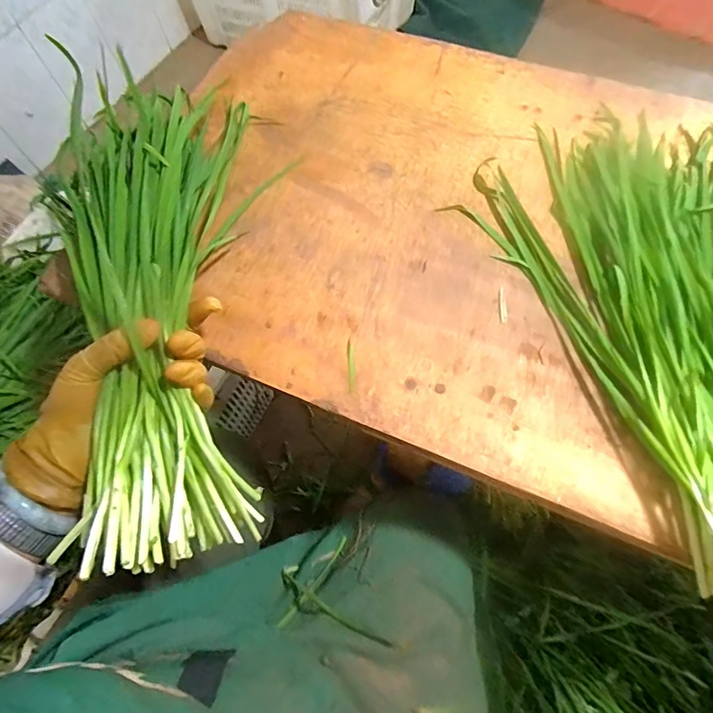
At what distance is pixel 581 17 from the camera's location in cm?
148.0

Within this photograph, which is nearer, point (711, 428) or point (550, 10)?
point (711, 428)

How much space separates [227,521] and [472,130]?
44.2 cm

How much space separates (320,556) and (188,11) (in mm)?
1745

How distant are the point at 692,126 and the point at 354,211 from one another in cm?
35.6

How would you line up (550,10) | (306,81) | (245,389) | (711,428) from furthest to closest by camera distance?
(550,10), (245,389), (306,81), (711,428)

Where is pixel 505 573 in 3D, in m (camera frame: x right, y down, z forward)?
(0.222, 0.324, 0.688)

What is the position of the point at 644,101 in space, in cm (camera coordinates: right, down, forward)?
(30.6, -27.1, 49.0)

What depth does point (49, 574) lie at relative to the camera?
33.5cm

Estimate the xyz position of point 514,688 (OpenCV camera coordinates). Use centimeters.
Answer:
(19.3, 40.6, 56.3)

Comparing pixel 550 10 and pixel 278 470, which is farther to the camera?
pixel 550 10

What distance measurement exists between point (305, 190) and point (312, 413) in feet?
2.084

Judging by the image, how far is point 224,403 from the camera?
2.368 ft

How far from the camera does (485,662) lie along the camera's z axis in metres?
0.582

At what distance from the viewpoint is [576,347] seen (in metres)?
0.374

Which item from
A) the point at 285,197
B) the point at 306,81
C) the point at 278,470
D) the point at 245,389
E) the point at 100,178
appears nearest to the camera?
the point at 100,178

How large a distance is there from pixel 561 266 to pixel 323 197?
23.2cm

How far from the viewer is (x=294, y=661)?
38.4 centimetres

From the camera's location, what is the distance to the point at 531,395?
0.363m

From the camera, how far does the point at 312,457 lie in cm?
92.7

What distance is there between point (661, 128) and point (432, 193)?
0.245 meters

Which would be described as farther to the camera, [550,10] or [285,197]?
[550,10]

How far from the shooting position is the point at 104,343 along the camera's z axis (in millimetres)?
306
